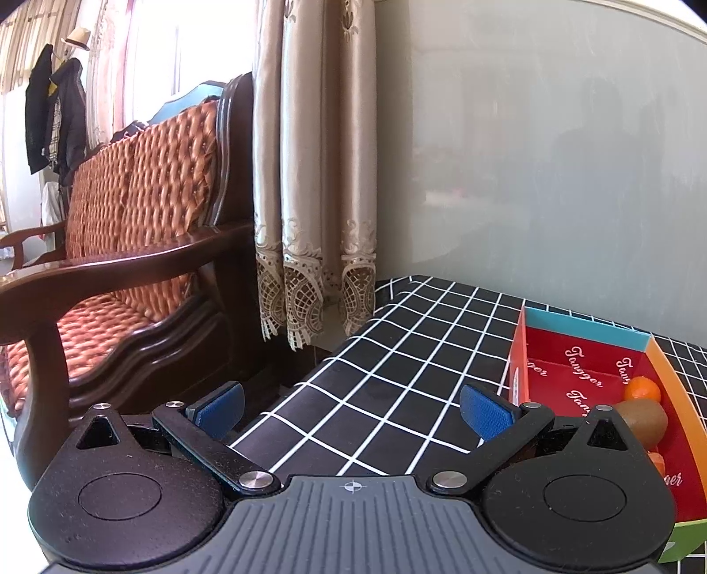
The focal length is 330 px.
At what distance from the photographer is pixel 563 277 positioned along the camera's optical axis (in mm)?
456

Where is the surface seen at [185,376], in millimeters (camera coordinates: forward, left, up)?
(558, 317, -136)

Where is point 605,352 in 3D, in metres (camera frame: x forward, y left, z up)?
(0.277, -0.271, -0.052)

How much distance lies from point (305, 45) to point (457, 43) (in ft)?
0.817

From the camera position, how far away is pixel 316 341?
590mm

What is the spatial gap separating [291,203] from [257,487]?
47.5 cm

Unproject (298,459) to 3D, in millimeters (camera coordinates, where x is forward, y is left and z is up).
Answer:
(211, 39, -109)

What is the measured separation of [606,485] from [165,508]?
0.089 meters

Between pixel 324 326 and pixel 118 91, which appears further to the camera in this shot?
pixel 118 91

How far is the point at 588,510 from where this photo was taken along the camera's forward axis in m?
0.042

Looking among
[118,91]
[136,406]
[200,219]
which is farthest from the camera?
[118,91]

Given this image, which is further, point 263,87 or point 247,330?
point 247,330

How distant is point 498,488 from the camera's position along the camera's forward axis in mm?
55

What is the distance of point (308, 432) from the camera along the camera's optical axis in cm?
23.5

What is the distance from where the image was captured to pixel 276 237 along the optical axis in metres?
0.521

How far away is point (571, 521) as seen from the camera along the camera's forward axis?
0.040 m

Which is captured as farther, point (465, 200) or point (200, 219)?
point (200, 219)

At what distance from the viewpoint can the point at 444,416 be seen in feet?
0.823

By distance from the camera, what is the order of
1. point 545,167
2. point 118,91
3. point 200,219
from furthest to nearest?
point 118,91 → point 200,219 → point 545,167

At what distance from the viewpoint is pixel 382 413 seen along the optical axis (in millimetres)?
256

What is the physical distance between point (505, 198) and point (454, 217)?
0.312 feet

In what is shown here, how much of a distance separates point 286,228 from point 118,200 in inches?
29.51

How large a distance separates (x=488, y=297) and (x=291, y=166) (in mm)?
357
